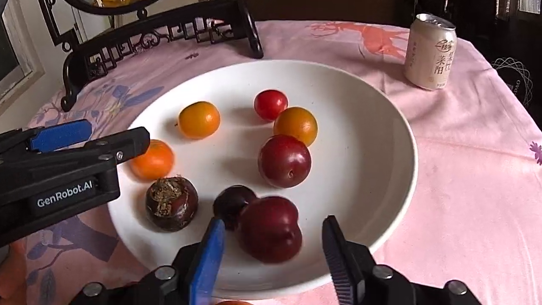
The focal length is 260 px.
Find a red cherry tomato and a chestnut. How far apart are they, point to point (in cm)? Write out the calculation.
Red cherry tomato: pixel (270, 103), depth ≈ 23.8 cm
Chestnut: pixel (171, 198), depth ≈ 16.8 cm
Difference in the image plane ≈ 10.3 cm
Depth difference = 23.8 - 16.8 = 7.0 cm
Straight-line distance = sqrt(difference in the image plane^2 + depth difference^2) = sqrt(10.3^2 + 7.0^2) = 12.5 cm
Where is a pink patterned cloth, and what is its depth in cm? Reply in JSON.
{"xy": [491, 217], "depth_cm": 15.6}
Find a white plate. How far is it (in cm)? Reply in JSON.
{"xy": [362, 177], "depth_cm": 19.6}
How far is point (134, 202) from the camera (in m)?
0.19
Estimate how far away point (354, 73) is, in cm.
32.6
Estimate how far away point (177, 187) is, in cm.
17.4
